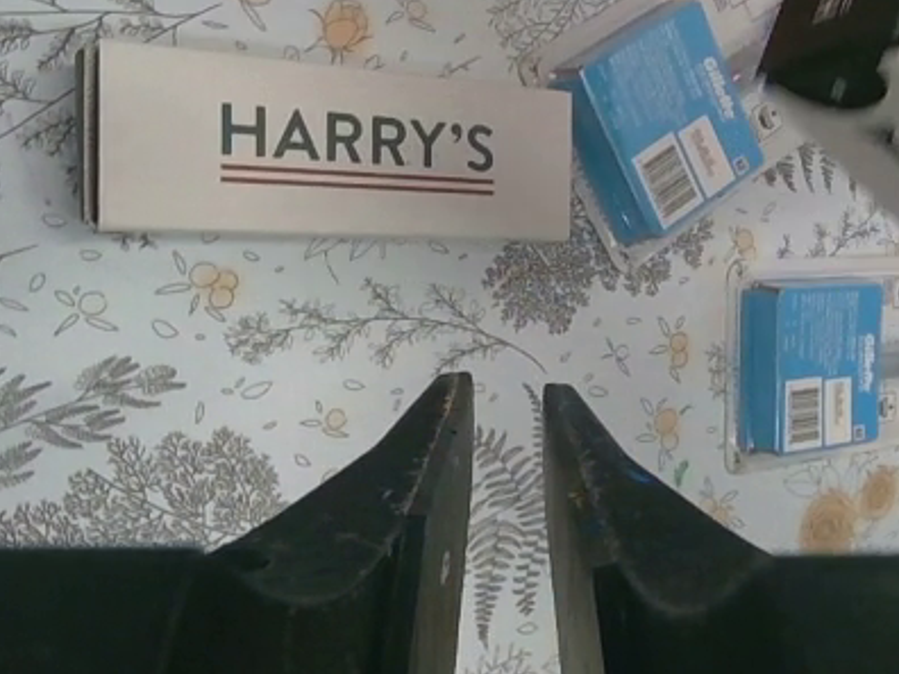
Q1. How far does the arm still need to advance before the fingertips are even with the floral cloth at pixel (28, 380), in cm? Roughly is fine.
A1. Approx. 8 cm.

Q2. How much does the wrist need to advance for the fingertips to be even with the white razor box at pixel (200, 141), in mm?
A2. 128 mm.

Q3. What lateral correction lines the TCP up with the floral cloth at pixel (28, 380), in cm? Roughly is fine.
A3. Close to 16 cm left.

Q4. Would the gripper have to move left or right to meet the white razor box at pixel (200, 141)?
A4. Left, that's it.

